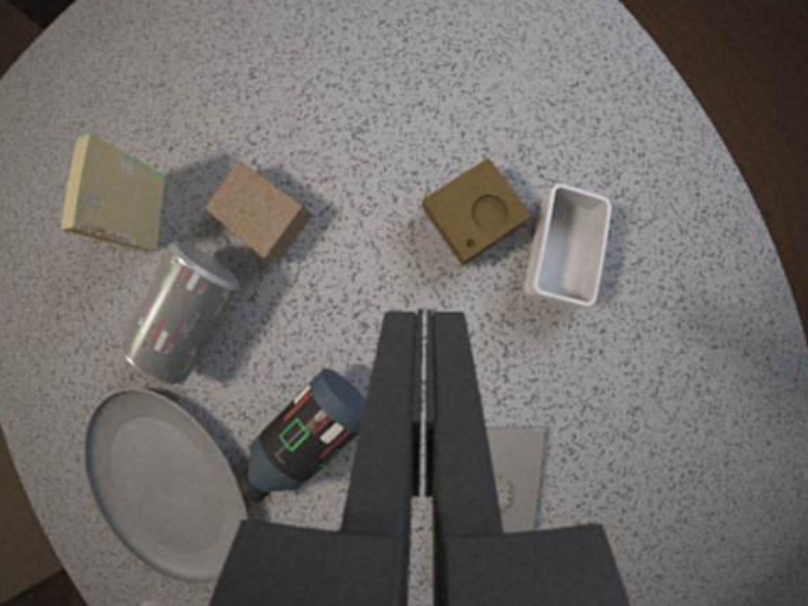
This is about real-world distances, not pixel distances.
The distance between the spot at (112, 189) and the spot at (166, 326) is 14.1cm.
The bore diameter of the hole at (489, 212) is 3.0cm.
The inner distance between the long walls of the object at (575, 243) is 4.9cm.
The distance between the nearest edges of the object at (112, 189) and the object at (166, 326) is 4.9cm.
